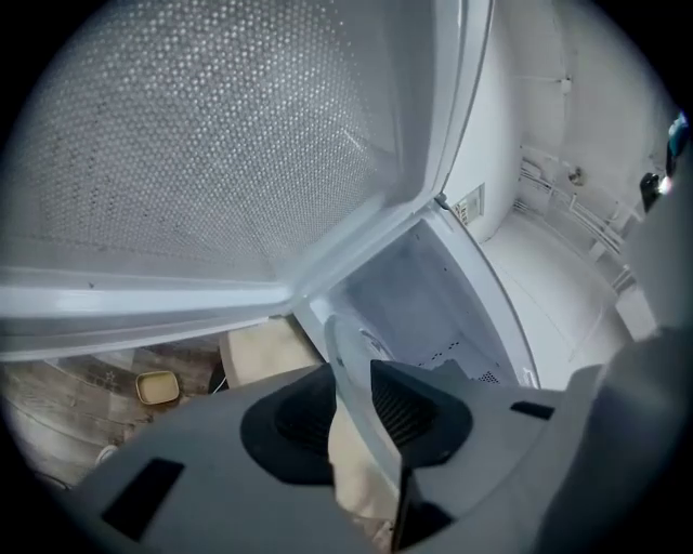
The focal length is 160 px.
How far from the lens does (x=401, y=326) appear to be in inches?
15.84

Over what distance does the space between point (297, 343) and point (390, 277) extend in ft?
0.94

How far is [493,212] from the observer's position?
149.3cm

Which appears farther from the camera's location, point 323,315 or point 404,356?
point 404,356

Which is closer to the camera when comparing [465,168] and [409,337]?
[409,337]

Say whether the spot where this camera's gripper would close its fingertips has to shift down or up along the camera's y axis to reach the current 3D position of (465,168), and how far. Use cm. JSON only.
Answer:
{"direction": "up", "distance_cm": 95.5}

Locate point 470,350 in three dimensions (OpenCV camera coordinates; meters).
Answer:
(0.260, 0.150, 0.286)

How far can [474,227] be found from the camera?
1564mm

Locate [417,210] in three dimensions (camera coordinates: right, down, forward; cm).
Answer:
(7.5, -7.7, 16.3)

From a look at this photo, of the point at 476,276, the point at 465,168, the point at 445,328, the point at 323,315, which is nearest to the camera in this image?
the point at 476,276

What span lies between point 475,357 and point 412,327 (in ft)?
0.54

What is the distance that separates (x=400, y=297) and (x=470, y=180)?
147.4 centimetres

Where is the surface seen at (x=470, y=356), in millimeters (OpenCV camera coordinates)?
(252, 159, 274)

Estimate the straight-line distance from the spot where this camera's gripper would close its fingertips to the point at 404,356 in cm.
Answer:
34.3

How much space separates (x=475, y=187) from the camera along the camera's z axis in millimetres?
1165

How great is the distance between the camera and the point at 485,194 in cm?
125.5

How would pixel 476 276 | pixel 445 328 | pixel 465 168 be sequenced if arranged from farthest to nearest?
pixel 465 168 → pixel 445 328 → pixel 476 276

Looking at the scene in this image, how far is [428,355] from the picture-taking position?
359 millimetres

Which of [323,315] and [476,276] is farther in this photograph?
[323,315]

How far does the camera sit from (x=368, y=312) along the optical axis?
43.3 cm

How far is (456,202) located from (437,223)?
5.141ft

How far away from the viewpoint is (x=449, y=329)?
347mm

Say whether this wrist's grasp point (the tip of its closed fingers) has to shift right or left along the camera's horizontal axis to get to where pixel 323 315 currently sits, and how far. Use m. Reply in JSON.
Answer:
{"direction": "left", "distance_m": 0.041}

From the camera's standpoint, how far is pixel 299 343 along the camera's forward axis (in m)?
0.20

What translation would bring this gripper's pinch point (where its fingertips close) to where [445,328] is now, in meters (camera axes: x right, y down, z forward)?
(0.226, 0.064, 0.243)

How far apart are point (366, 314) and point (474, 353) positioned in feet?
0.90
